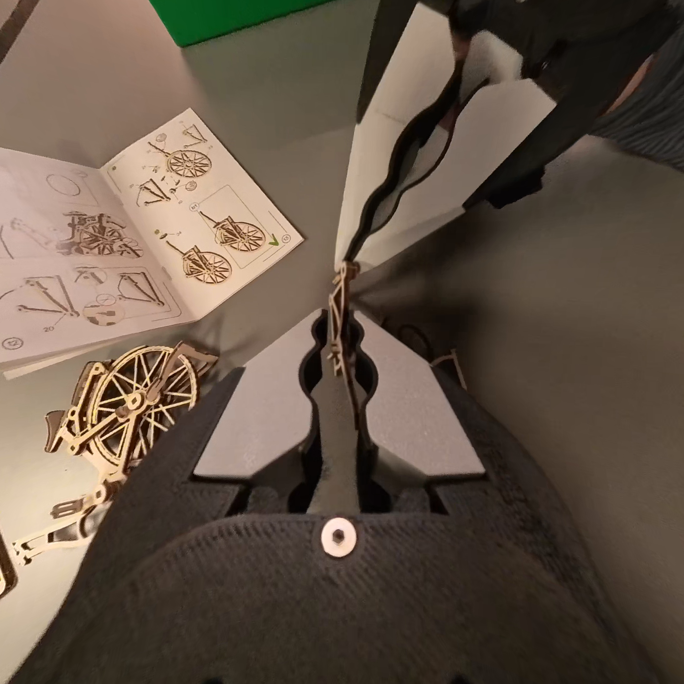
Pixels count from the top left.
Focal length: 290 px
Question: Say the depth of the spot at pixel column 365, row 184.
A: 13 centimeters
B: 46 centimeters
C: 24 centimeters
Answer: A

Question: what is distance of the spot at pixel column 113, row 88 to the camera
A: 14 centimeters
B: 25 centimeters
C: 43 centimeters
Answer: B

Question: Distance of the spot at pixel column 519, row 318 from the lens?
A: 16 centimeters
B: 28 centimeters
Answer: A

Question: For my depth test, please say which of the green box seen at column 229, row 18 and the spot at pixel column 53, row 555 is the farther object.
A: the green box seen at column 229, row 18
B: the spot at pixel column 53, row 555
Answer: A

Question: Who's farther from the camera here, the spot at pixel column 568, row 501 or the spot at pixel column 12, row 447?
A: the spot at pixel column 12, row 447
B: the spot at pixel column 568, row 501
Answer: A

Question: Tell me the distance from the viewpoint to the spot at pixel column 42, row 211.
A: 18 centimeters
B: 9 centimeters
Answer: A

